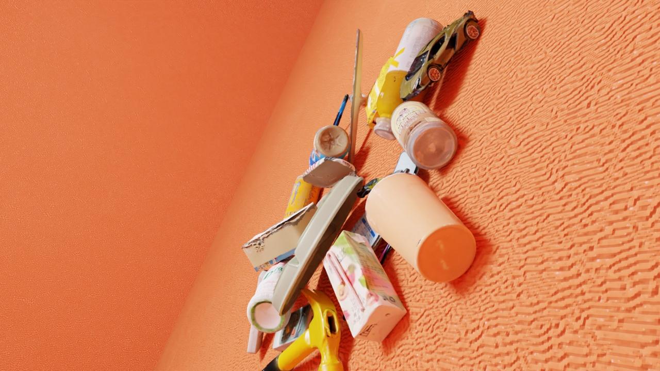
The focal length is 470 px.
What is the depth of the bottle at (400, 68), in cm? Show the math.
Opposite edges: (425, 17), (375, 133)
True span ≈ 19.1 cm
Apparent span = √((425 - 375)² + (133 - 17)²) = 126 px
Depth = focal length × true span / apparent span = 470 × 19.1 / 126 = 71.2 cm
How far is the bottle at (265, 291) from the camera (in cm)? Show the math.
Opposite edges: (268, 270), (276, 331)
True span ≈ 10.7 cm
Apparent span = √((276 - 268)² + (331 - 270)²) = 62 px
Depth = focal length × true span / apparent span = 470 × 10.7 / 62 = 81.1 cm
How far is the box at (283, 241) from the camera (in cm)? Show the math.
Opposite edges: (243, 250), (317, 207)
True span ≈ 15.5 cm
Apparent span = √((317 - 243)² + (250 - 207)²) = 86 px
Depth = focal length × true span / apparent span = 470 × 15.5 / 86 = 84.7 cm
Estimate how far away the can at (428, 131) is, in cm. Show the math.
Opposite edges: (395, 108), (448, 162)
True span ≈ 9.4 cm
Apparent span = √((448 - 395)² + (162 - 108)²) = 76 px
Depth = focal length × true span / apparent span = 470 × 9.4 / 76 = 58.1 cm
